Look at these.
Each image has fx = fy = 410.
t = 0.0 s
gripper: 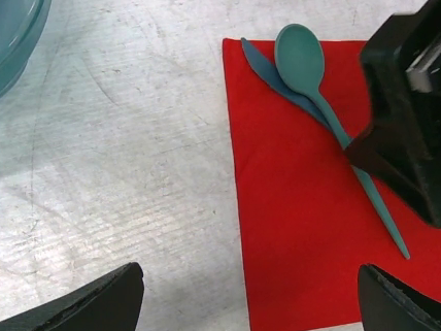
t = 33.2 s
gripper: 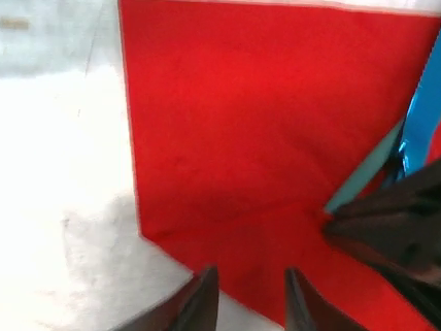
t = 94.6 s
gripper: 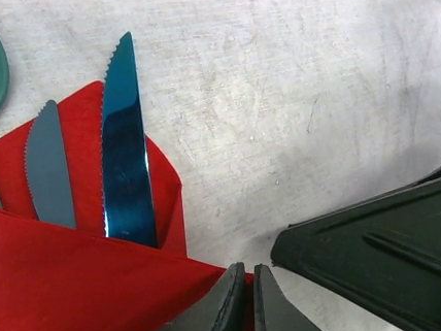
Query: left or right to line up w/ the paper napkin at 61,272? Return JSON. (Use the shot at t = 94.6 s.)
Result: {"value": "left"}
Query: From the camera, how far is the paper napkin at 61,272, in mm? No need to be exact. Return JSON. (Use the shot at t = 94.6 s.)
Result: {"value_mm": 140}
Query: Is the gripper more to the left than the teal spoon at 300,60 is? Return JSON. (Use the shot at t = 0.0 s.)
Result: {"value": true}
